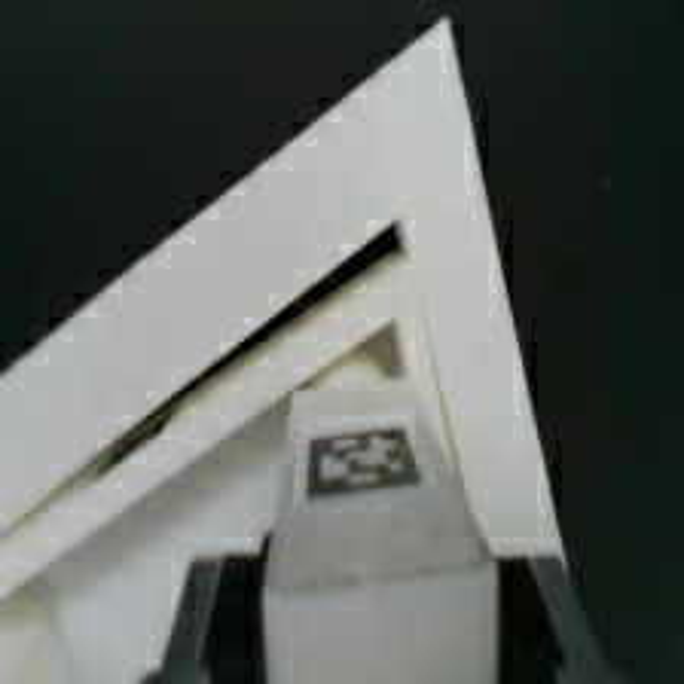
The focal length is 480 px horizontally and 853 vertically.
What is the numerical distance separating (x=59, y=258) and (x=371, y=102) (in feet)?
0.33

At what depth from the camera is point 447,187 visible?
122 millimetres

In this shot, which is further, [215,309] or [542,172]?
[542,172]

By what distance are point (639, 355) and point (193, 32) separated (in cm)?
15.0

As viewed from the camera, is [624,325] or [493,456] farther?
[624,325]

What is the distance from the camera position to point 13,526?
5.18 inches

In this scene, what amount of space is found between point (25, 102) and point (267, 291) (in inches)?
3.27

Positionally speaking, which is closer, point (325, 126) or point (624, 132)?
point (325, 126)

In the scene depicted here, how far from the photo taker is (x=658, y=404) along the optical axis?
0.517ft

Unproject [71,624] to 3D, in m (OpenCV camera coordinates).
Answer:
(-0.091, 0.053, 0.159)

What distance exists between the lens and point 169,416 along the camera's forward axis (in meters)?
0.13

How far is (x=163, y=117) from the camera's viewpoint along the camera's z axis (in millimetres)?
144

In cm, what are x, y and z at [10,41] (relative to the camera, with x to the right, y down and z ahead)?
(-9.8, -4.9, 14.1)

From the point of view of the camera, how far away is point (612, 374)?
6.15 inches

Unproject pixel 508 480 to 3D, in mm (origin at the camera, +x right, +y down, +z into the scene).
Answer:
(44, 22, 132)

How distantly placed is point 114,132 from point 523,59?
123 mm

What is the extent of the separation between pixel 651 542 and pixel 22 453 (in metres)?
0.19

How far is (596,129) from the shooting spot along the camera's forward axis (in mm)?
148

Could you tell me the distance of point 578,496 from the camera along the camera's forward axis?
16.1 centimetres

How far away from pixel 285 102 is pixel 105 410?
0.07 m

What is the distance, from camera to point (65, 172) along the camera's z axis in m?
0.14
